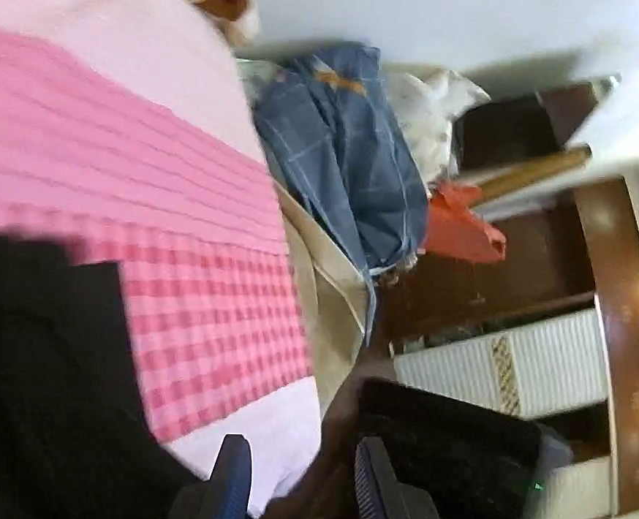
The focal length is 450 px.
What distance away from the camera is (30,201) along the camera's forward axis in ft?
0.742

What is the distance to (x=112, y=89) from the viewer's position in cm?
32.6

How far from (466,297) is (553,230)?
0.928 metres

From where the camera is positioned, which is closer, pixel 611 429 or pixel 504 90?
pixel 504 90

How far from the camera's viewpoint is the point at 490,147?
1980 mm

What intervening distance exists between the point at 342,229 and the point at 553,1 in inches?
29.82

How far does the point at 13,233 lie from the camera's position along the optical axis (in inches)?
7.97

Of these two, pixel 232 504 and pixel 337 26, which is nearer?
pixel 232 504

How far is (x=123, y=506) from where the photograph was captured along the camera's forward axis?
163mm

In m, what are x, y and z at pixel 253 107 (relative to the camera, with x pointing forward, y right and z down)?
(0.801, -0.120, -0.289)

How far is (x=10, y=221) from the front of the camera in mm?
209

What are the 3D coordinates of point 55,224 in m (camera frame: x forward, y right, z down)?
(0.242, -0.162, -0.027)

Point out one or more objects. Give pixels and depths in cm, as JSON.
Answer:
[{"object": "pink bed", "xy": [23, 129], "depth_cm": 22.8}]

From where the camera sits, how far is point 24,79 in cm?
23.3

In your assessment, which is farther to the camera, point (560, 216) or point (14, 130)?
point (560, 216)

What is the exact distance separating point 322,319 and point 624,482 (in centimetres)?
383.3

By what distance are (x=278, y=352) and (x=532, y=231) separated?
3.339 m

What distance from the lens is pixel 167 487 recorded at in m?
0.181
